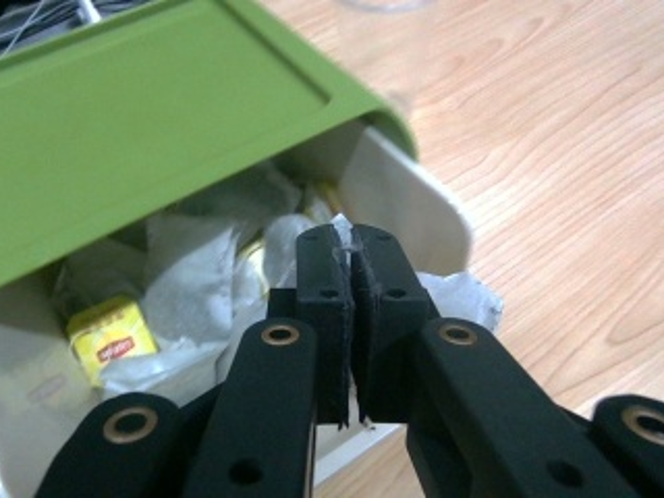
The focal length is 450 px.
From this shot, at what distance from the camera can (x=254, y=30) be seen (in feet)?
0.579

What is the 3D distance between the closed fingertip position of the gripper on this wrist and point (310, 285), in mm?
29

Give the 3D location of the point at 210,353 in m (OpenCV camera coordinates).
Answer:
(-0.048, 0.042, 0.176)

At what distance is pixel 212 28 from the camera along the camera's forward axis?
7.26 inches

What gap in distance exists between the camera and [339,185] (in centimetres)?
19.1

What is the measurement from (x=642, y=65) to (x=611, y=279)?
0.684 ft

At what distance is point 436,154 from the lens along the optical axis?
31.5 cm

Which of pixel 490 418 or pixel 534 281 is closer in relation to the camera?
pixel 490 418

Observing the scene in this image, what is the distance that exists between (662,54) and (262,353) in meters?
0.434

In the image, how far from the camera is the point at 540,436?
0.053 metres

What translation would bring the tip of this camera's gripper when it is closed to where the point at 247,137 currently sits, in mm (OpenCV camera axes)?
(-28, -43, 27)

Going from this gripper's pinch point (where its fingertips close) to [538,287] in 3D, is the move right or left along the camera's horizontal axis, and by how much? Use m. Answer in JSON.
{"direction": "right", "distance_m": 0.110}

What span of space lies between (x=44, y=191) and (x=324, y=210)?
10.5 centimetres

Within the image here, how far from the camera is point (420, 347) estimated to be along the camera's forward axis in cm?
7.4

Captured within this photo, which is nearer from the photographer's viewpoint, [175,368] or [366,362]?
[366,362]

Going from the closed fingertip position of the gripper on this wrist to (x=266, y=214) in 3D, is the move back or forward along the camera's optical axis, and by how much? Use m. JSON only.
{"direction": "forward", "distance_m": 0.080}

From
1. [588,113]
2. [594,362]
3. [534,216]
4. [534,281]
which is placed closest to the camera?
[594,362]

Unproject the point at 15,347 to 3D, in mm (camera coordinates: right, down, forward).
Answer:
(-97, 30, 130)

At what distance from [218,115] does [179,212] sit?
4.9 centimetres

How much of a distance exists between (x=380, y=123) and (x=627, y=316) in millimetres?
181

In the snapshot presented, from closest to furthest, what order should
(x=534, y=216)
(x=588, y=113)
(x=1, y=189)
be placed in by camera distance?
1. (x=1, y=189)
2. (x=534, y=216)
3. (x=588, y=113)

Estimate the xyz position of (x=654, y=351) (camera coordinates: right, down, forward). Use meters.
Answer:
(0.157, 0.050, 0.230)

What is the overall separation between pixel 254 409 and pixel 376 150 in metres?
0.113

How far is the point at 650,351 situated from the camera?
0.754 feet

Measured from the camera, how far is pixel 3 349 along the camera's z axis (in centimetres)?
12.3

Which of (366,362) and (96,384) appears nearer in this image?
(366,362)

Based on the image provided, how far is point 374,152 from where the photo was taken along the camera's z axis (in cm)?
15.4
